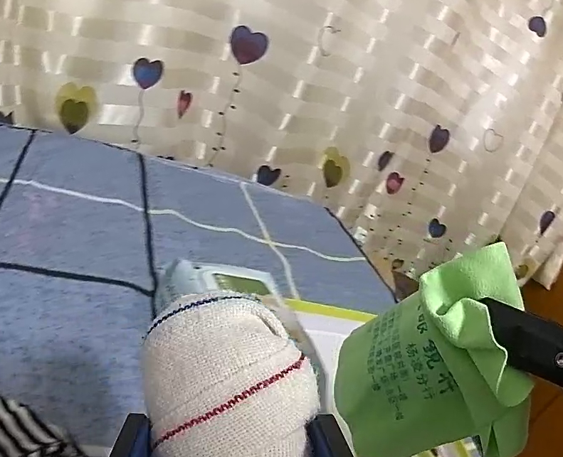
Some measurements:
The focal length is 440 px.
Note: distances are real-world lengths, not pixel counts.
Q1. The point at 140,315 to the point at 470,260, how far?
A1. 27.2 cm or so.

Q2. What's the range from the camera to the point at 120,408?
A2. The camera is 25.8 cm from the point at 120,408.

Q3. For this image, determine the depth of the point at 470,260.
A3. 15.3 cm from the camera.

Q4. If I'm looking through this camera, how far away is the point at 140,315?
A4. I'd estimate 34.1 cm.

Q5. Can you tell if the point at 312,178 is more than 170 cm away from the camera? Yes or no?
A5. No.

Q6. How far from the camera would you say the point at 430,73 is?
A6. It's 73.3 cm away.

